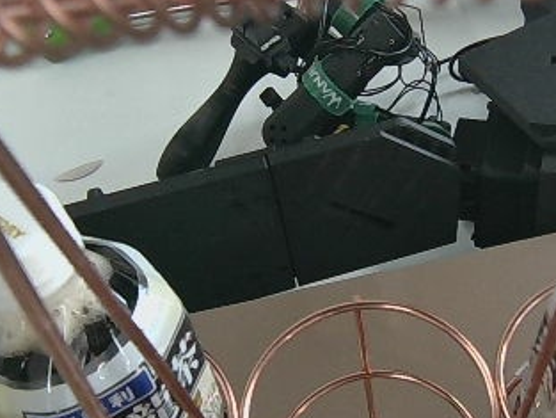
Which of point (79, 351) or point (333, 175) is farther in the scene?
point (333, 175)

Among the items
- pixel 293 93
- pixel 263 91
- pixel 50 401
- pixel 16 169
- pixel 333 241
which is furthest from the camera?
pixel 263 91

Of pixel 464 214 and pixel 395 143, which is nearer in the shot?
pixel 395 143

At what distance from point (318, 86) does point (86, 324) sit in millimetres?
346

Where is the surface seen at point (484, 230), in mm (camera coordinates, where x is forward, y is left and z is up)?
(506, -128, -13)

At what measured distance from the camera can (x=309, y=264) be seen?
19.47 inches

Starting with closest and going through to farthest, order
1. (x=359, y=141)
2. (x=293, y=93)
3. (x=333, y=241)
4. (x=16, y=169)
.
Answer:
(x=16, y=169), (x=359, y=141), (x=333, y=241), (x=293, y=93)

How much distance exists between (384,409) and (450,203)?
0.476ft

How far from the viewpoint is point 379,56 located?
0.54 metres

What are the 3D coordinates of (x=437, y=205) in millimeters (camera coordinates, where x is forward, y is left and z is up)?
(481, -94, 2)

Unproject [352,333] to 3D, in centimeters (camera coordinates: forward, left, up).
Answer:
(41.5, -3.8, -6.3)

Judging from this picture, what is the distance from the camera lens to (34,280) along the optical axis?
207mm

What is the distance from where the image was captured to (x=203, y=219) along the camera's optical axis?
1.469 feet

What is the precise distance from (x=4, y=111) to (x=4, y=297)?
0.54 m

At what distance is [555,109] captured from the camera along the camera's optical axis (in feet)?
1.49

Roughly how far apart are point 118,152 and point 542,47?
335mm

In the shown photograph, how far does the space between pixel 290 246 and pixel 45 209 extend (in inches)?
13.95

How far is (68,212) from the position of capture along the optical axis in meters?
0.43

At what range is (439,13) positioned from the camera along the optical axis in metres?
0.70

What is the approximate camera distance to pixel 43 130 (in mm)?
690

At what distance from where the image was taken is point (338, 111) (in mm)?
546

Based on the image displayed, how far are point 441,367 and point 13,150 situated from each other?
1.387 ft

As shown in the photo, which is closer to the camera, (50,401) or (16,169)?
(16,169)
